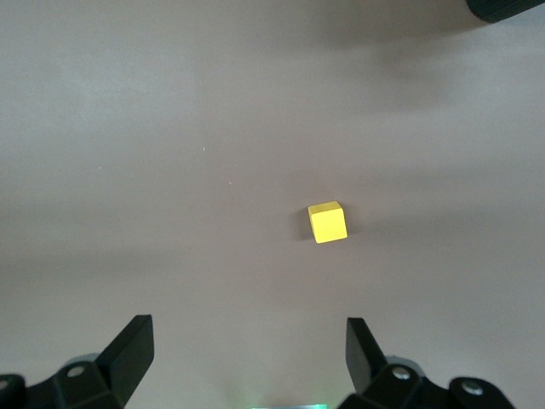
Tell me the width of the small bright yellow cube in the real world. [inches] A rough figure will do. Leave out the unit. 2
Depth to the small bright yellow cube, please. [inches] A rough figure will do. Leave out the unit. 20
